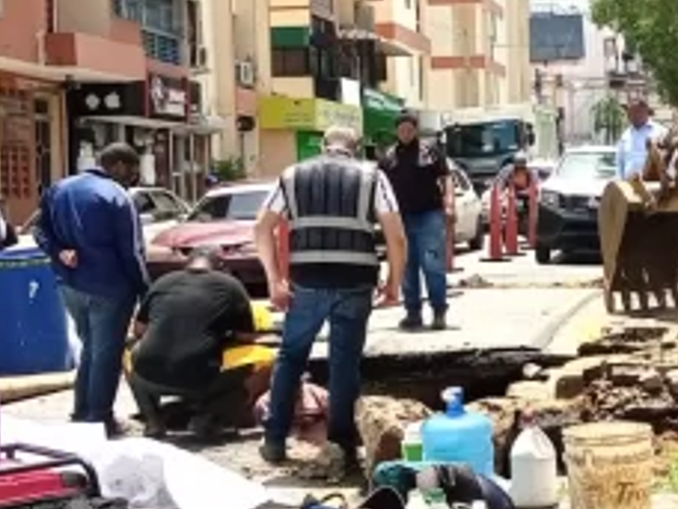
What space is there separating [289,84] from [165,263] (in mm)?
32912

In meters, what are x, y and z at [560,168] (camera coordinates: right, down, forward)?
(3.10, -1.22, 23.92)

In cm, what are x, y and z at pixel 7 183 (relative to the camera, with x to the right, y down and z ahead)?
(-586, -129, 3205)

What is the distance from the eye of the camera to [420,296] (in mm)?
14595

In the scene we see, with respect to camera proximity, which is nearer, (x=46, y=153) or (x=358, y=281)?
(x=358, y=281)

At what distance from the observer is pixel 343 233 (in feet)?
26.1

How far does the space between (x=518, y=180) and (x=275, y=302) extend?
62.3 ft

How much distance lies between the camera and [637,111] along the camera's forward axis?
52.9 ft

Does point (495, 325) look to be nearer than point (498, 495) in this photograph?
No

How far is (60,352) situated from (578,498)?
7.20 meters

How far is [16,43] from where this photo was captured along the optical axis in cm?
3009

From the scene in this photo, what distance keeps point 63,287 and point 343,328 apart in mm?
1895

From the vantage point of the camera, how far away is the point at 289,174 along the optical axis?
8.14m

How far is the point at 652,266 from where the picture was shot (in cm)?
1441

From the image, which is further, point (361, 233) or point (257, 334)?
point (257, 334)

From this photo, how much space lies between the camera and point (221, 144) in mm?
44973

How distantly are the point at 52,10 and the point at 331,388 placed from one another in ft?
89.2

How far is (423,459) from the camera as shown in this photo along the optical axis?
21.2 feet

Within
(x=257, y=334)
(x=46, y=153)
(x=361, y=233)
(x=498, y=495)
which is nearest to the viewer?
(x=498, y=495)

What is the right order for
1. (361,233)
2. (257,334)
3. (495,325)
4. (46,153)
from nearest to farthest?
(361,233), (257,334), (495,325), (46,153)

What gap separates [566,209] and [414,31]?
159 ft

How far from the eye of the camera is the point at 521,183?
27331 mm

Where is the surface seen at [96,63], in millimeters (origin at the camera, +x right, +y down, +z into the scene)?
(-4341, -3475, 32200)
